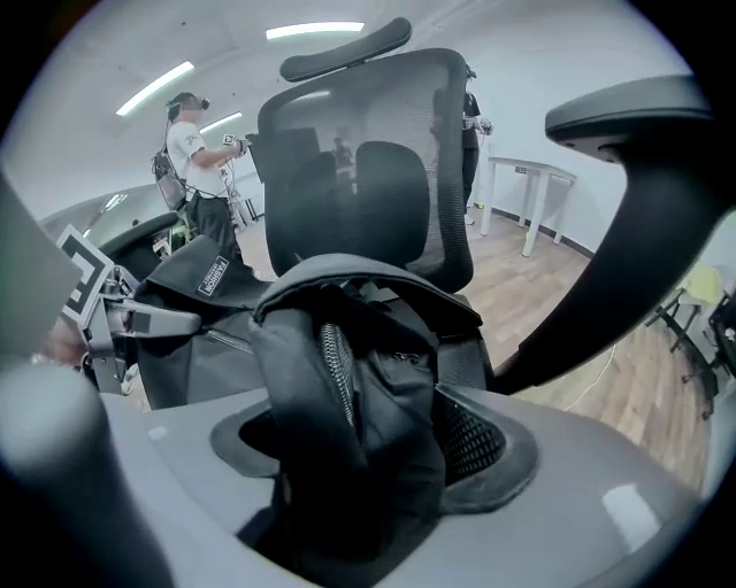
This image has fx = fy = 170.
In the real scene, point (372, 136) and point (523, 280) are separated by 124.1 cm, point to point.
Between point (352, 188) and point (483, 330), the greater distance from the camera belongs to point (483, 330).
Point (306, 215) lies at roughly 34.4 cm from the camera.
From where the picture was taken, point (373, 207) is about 30.9 cm away.
